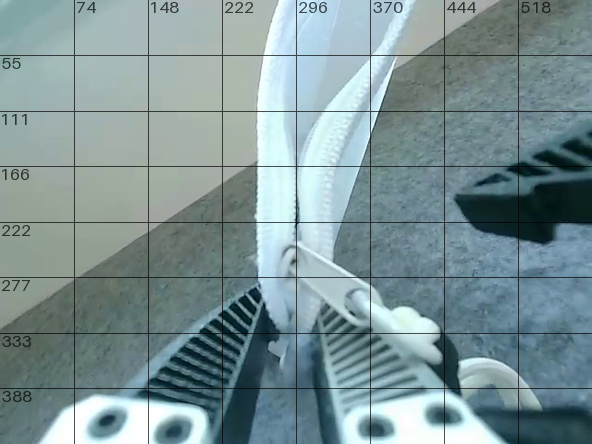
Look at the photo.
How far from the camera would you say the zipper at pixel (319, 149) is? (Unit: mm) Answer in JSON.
{"answer_mm": 118}
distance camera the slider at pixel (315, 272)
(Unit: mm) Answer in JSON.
{"answer_mm": 108}
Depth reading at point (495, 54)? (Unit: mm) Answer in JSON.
{"answer_mm": 392}
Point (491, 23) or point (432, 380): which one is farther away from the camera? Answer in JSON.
{"answer": "point (491, 23)"}
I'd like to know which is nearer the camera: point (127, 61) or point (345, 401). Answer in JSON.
{"answer": "point (345, 401)"}
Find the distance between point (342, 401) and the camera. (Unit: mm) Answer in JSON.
{"answer_mm": 80}
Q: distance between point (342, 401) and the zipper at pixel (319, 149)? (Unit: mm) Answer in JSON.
{"answer_mm": 67}
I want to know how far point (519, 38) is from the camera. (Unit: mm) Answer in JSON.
{"answer_mm": 389}
